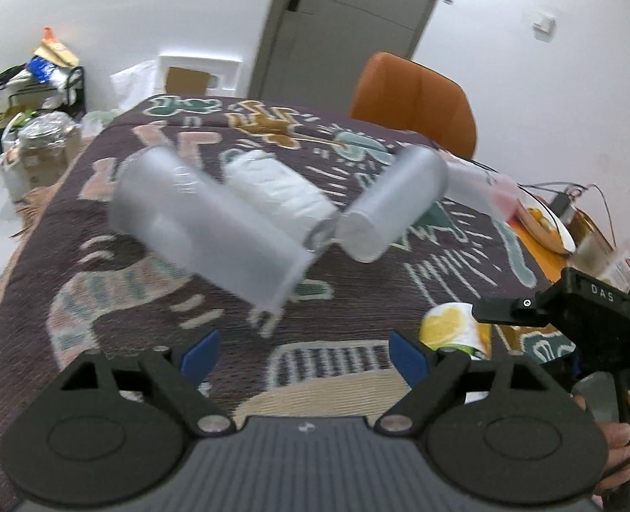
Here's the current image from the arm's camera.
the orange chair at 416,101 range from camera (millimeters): 828
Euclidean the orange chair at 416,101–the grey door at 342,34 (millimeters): 922
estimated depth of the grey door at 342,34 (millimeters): 1370
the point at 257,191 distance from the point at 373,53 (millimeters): 1704
